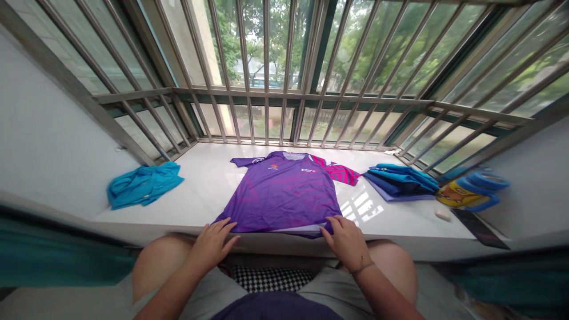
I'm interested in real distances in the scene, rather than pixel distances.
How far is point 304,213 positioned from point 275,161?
16.04 inches

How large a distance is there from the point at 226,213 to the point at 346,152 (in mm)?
870

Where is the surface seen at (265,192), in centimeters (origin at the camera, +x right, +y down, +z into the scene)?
(-6.8, 22.2, 62.4)

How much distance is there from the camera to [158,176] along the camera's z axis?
25.54 inches

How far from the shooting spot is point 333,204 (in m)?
0.574

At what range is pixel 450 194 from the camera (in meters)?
0.599

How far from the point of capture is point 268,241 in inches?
27.31

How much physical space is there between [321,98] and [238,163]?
66.4cm

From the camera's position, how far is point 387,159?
92.6 centimetres

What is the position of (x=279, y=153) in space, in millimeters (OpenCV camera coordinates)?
(-6, -16, 894)

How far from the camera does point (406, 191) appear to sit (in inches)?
23.29

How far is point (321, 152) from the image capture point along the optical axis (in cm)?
96.7

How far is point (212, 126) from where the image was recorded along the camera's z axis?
228.7 centimetres

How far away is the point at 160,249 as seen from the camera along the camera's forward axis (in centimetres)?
43.2

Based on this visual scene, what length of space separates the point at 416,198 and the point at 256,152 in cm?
94.4

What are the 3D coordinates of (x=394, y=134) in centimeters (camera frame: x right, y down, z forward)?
(80.6, -19.9, 97.8)
